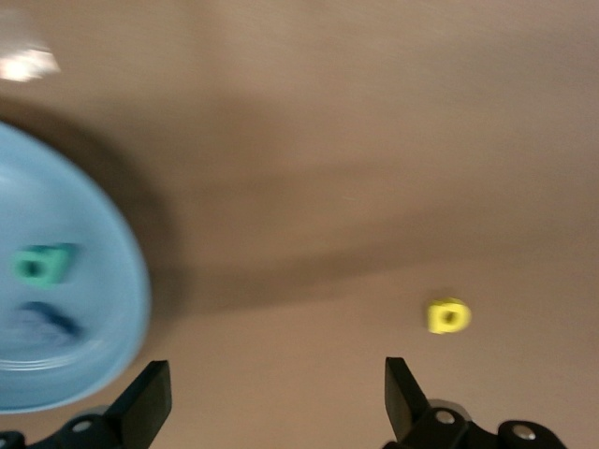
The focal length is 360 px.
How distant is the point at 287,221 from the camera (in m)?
0.225

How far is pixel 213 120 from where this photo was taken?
199mm

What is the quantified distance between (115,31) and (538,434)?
0.233 metres

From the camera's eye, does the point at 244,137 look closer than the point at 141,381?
No

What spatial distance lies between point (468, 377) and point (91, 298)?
282 mm

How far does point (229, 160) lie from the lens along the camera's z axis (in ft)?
0.683

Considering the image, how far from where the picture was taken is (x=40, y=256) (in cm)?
21.5

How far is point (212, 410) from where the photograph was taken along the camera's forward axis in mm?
284

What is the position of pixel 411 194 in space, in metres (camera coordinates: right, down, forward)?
(0.067, -0.021, 0.222)

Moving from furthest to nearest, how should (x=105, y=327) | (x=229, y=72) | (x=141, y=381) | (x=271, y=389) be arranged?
(x=271, y=389)
(x=105, y=327)
(x=229, y=72)
(x=141, y=381)

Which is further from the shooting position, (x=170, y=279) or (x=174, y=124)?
(x=170, y=279)

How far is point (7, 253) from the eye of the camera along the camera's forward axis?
21.8cm

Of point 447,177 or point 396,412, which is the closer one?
point 396,412

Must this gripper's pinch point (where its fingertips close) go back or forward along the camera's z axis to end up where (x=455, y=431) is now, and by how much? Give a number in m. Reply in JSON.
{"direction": "back", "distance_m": 0.067}

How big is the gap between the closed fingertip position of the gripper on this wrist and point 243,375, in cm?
12.2

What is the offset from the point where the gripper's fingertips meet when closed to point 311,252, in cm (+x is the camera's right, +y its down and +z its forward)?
(1.6, -4.7, 7.0)

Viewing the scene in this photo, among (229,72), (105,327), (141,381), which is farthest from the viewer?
(105,327)

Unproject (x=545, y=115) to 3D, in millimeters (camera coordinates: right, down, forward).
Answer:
(140, -65, 208)

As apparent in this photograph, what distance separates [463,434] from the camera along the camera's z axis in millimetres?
97

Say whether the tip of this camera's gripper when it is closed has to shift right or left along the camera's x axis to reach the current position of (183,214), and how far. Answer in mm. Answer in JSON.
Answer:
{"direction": "left", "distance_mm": 61}

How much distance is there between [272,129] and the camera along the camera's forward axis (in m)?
0.203

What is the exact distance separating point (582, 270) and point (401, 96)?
18.2 cm

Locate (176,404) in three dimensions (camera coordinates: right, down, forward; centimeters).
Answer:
(-9.8, 13.7, 28.0)

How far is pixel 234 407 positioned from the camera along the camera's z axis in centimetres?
28.4

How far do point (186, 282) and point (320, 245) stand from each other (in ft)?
0.298

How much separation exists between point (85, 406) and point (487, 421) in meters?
0.326

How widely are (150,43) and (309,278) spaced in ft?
0.532
